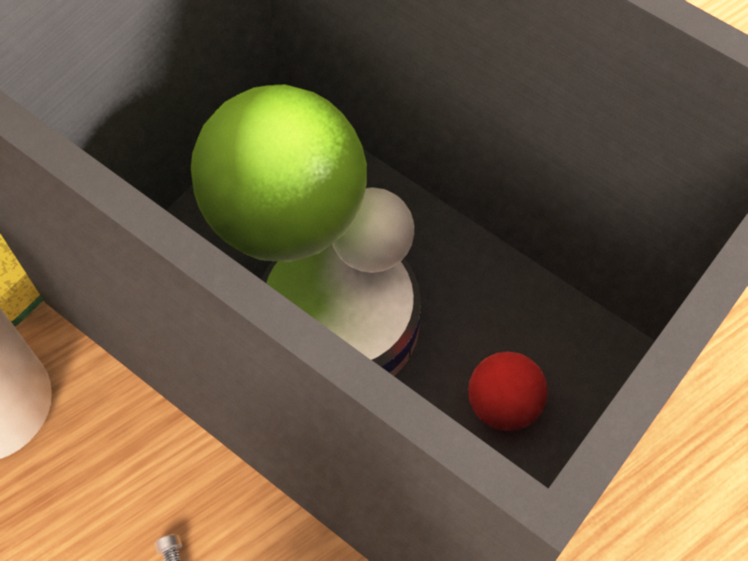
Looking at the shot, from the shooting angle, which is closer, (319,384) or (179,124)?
(319,384)

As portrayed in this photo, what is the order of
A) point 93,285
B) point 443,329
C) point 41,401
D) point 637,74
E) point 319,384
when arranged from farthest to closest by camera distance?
point 443,329 > point 41,401 > point 93,285 > point 637,74 > point 319,384

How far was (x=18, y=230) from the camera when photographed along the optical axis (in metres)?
0.475

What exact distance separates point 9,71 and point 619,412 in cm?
28.0

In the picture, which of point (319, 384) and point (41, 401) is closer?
point (319, 384)

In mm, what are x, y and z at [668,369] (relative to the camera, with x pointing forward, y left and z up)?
(326, -91, -28)

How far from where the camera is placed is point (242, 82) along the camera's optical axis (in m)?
0.592

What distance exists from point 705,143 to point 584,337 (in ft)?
0.554

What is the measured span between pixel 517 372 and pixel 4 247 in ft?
0.917

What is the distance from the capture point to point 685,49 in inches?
15.45

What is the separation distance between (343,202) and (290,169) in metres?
0.031

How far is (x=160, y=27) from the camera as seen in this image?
49.9cm

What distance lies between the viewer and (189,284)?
0.349 meters

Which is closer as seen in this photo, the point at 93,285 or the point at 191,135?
the point at 93,285

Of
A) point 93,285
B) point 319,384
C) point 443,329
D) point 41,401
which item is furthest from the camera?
point 443,329

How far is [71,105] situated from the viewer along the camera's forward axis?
478 millimetres

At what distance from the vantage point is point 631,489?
0.533 meters

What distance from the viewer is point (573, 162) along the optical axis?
49.4 centimetres

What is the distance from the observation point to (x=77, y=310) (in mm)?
531

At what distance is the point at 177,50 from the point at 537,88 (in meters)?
0.180

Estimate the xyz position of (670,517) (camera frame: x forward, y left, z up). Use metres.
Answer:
(0.527, -0.149, -0.119)

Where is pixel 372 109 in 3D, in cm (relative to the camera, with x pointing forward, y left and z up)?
(58.0, 0.1, 9.5)

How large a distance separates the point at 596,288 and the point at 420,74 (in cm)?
15.1
